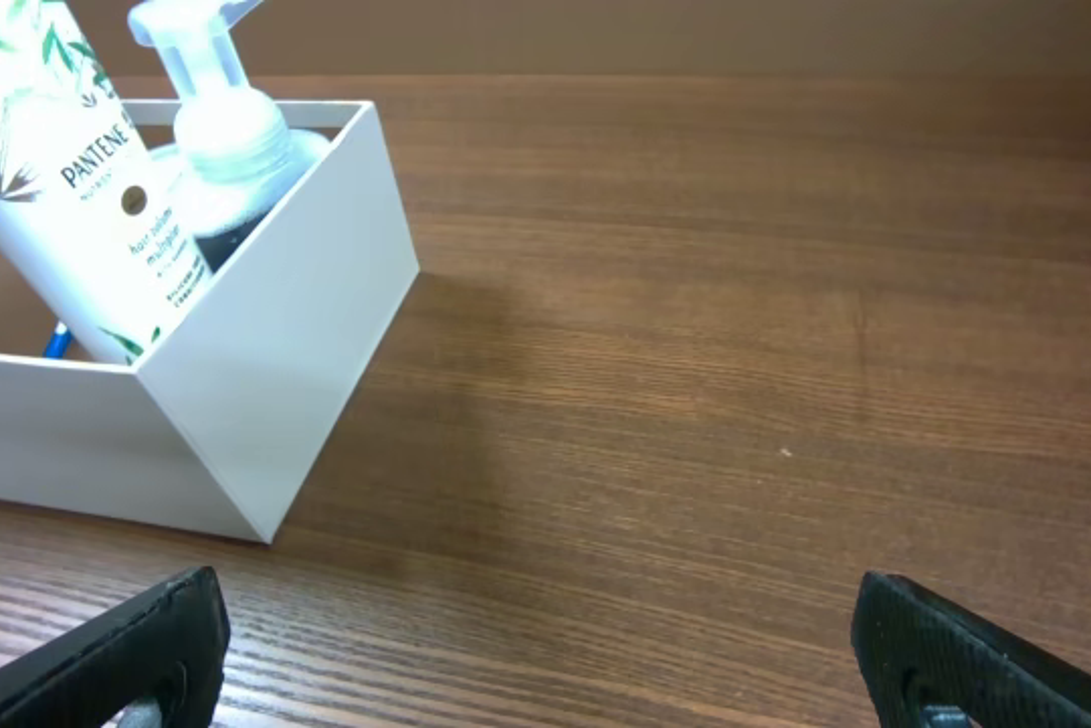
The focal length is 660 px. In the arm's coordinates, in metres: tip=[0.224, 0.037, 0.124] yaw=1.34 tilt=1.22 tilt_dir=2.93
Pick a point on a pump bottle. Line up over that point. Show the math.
Pump bottle: pixel (221, 132)
Where the gripper would land: below the image
Error right in the image: about -0.133 m
Error up in the image: about 0.198 m
Image right, in the arm's axes = (cos(yaw), sin(yaw)) = (cos(1.34), sin(1.34)) = (0.229, 0.973)
Image up, in the arm's axes = (-sin(yaw), cos(yaw)) = (-0.973, 0.229)
Move = error right * image right + error up * image up = -0.133 * (0.229, 0.973) + 0.198 * (-0.973, 0.229) = (-0.223, -0.084) m
New position = tip + move = (0.224, 0.037) + (-0.223, -0.084) = (0.001, -0.047) m
Distance to move = sqrt((-0.223)^2 + (-0.084)^2) = 0.238 m
Lined up before the move (within 0.02 m)? 0.238 >= 0.02, so no
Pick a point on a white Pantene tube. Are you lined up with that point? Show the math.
White Pantene tube: pixel (59, 172)
Where the gripper would land: below the image
Error right in the image: about -0.144 m
Error up in the image: about 0.127 m
Image right, in the arm's axes = (cos(yaw), sin(yaw)) = (cos(1.34), sin(1.34)) = (0.229, 0.973)
Image up, in the arm's axes = (-sin(yaw), cos(yaw)) = (-0.973, 0.229)
Move = error right * image right + error up * image up = -0.144 * (0.229, 0.973) + 0.127 * (-0.973, 0.229) = (-0.157, -0.111) m
New position = tip + move = (0.224, 0.037) + (-0.157, -0.111) = (0.067, -0.074) m
Distance to move = sqrt((-0.157)^2 + (-0.111)^2) = 0.192 m
Lined up (within 0.02 m)? 0.192 >= 0.02, so no
